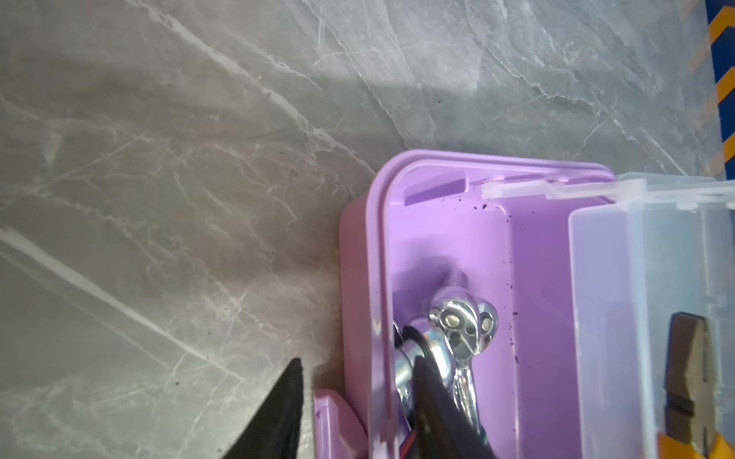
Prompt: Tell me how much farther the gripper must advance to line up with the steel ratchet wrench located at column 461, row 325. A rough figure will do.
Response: 5 cm ahead.

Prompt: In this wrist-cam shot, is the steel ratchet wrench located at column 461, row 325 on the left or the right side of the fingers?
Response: Right, no doubt.

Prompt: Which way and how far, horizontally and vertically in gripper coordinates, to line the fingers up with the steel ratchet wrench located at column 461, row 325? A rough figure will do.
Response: It's 6 cm to the right and 3 cm down.

